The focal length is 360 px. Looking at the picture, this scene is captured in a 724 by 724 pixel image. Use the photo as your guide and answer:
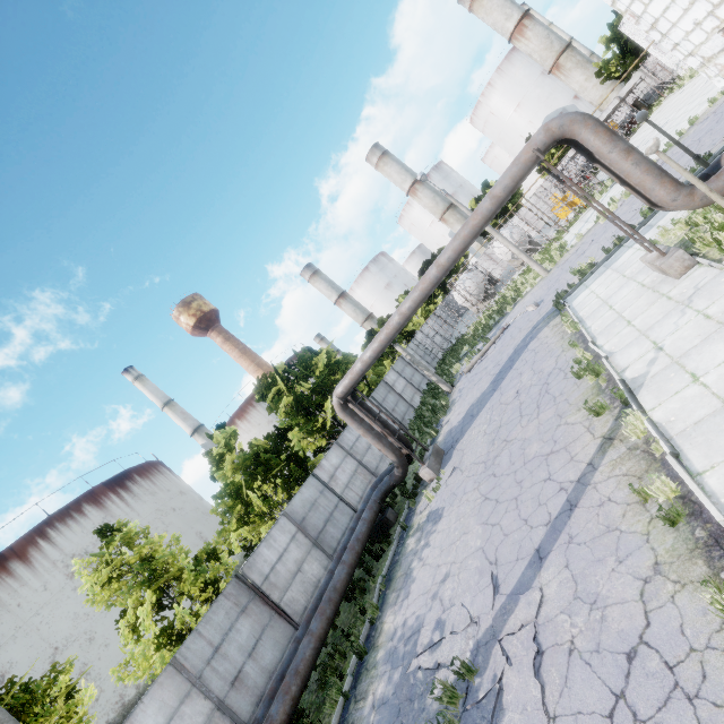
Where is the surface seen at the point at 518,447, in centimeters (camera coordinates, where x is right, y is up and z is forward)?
(451, -246, 1042)

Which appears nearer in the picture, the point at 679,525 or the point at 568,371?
the point at 679,525

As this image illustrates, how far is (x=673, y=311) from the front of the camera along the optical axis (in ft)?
28.5

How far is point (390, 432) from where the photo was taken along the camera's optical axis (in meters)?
15.6

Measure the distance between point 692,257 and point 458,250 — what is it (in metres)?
5.85

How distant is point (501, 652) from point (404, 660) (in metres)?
3.09

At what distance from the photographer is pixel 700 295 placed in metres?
8.23

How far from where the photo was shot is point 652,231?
1354 centimetres

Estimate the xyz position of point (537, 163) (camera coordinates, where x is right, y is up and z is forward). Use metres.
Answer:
(5.14, 5.81, 10.59)

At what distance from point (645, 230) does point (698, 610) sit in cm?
1483

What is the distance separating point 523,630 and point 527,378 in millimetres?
9374

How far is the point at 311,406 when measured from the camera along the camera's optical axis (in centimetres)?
2214

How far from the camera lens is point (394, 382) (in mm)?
29016

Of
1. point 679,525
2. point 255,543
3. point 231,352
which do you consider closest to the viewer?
point 679,525

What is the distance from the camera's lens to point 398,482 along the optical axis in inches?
596

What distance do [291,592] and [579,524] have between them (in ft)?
36.2

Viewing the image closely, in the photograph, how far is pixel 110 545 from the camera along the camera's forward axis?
527 inches

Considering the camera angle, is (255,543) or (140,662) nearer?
(140,662)

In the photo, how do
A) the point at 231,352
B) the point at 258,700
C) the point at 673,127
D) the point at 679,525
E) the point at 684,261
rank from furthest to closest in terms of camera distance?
the point at 231,352 → the point at 673,127 → the point at 258,700 → the point at 684,261 → the point at 679,525

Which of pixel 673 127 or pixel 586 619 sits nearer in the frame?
pixel 586 619

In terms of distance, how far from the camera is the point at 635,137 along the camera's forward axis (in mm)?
33969

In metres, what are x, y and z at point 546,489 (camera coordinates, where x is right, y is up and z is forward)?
(4.08, -2.81, 7.98)

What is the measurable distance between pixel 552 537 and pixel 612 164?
363 inches
